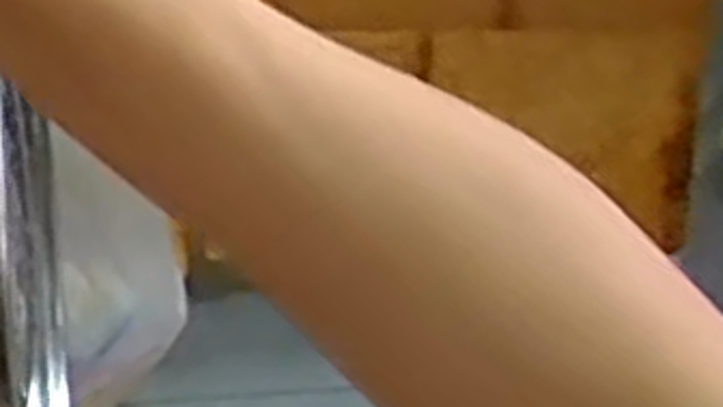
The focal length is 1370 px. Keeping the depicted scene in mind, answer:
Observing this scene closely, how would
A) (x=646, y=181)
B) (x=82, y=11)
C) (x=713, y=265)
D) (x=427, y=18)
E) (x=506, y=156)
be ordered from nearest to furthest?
(x=82, y=11)
(x=506, y=156)
(x=427, y=18)
(x=646, y=181)
(x=713, y=265)

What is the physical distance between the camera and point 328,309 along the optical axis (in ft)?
1.105

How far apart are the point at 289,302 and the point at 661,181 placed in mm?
604

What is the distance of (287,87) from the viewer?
30.9 centimetres

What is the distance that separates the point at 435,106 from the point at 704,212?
0.678 meters

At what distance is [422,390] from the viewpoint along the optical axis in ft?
1.133

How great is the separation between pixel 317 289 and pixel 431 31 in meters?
0.511

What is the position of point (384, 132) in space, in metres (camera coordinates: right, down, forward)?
(0.005, -0.017, 0.321)

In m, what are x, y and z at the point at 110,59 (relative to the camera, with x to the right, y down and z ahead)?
(-0.053, -0.031, 0.295)

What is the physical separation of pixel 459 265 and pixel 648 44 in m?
0.544

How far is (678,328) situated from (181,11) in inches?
6.06

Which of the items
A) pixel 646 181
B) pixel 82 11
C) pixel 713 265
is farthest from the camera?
pixel 713 265

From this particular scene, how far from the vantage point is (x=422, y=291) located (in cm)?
33.2

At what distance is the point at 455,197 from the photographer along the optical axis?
0.328 meters

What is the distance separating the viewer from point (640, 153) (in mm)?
893

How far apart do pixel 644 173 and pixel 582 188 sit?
570 millimetres

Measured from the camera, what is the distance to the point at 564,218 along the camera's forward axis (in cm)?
34.2

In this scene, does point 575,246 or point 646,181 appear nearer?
point 575,246

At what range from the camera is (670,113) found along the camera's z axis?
2.855ft

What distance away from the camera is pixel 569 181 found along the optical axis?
1.134 ft

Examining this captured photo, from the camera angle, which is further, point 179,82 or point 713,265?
point 713,265

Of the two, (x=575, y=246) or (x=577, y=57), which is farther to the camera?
(x=577, y=57)

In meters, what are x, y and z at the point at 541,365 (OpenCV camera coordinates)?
(0.045, 0.040, 0.340)
